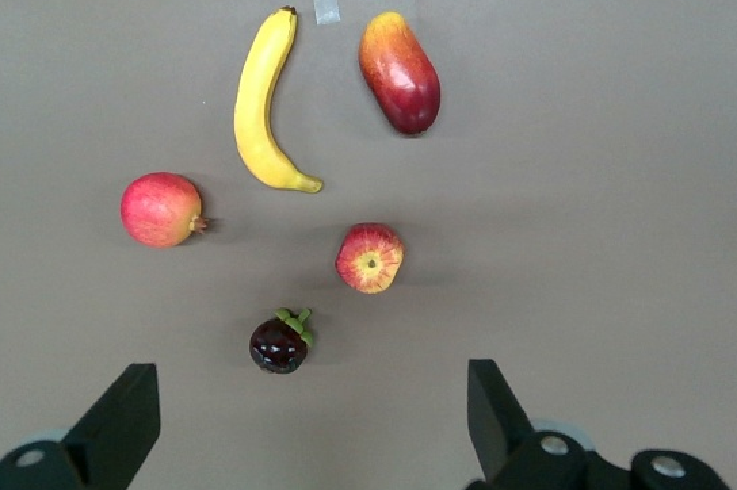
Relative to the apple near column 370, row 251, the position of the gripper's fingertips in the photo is lower.
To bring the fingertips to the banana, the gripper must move 3 inches to the left, 2 inches up and 15 inches forward.
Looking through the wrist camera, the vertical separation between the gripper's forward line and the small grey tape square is 8 inches up.
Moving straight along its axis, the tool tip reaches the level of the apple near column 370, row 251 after 14 inches.
